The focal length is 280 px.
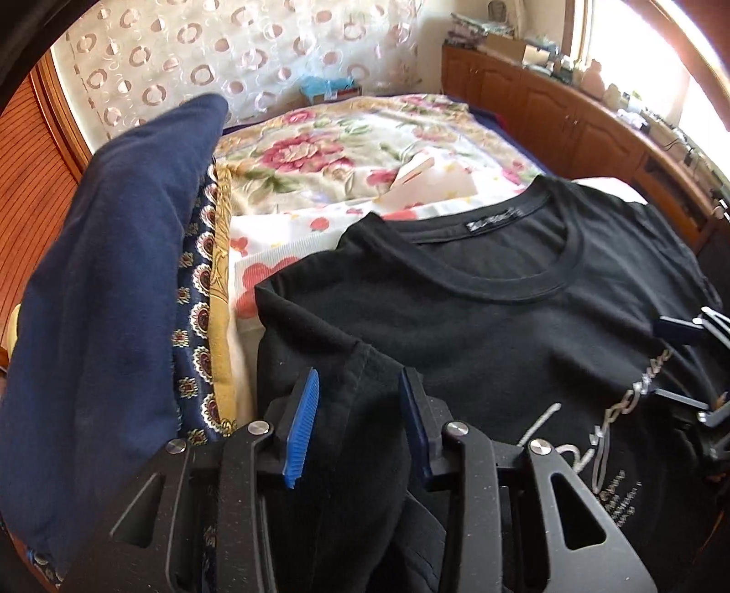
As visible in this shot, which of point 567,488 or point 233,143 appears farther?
point 233,143

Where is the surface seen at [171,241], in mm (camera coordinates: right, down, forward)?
(-72, -25, 89)

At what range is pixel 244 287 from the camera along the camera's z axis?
0.169 m

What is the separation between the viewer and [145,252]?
75 mm

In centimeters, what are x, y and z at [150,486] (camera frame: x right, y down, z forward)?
(-5.3, 4.6, 4.6)

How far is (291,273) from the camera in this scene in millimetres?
163

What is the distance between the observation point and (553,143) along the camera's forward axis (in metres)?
0.975

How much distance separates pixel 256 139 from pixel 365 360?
0.991m

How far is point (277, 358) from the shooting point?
129 mm

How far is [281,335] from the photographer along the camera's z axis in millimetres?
137

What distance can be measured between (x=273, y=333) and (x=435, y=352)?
8.2cm

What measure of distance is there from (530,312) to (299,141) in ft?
2.837

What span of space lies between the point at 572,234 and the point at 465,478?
220 millimetres

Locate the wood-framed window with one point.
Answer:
[647,58]

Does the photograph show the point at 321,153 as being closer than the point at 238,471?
No

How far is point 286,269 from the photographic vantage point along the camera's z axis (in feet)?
0.539

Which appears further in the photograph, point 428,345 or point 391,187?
point 391,187

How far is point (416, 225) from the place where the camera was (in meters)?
0.188
